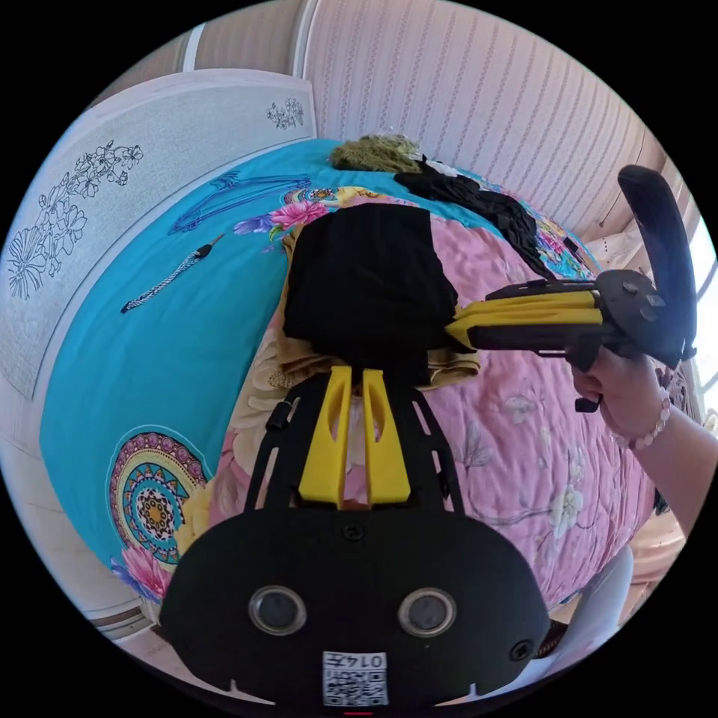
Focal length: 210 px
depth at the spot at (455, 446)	23.2 cm.
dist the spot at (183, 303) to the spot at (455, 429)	48.2 cm.
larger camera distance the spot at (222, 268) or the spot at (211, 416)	The spot at (222, 268).
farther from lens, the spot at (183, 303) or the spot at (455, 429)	The spot at (183, 303).
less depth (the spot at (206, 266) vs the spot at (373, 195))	The spot at (206, 266).
